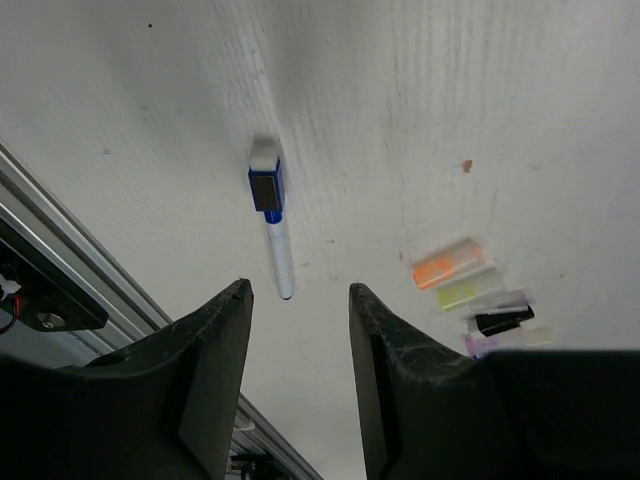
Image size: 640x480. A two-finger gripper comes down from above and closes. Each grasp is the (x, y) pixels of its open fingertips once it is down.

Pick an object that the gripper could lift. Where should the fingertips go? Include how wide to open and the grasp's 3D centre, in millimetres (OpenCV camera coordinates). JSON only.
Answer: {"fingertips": [[452, 333], [568, 294]], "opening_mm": 78, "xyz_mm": [126, 47, 255]}

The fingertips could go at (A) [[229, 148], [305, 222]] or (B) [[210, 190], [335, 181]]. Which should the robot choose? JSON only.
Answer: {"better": "B", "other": "slips"}

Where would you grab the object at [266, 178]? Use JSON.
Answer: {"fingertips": [[247, 206], [305, 200]]}

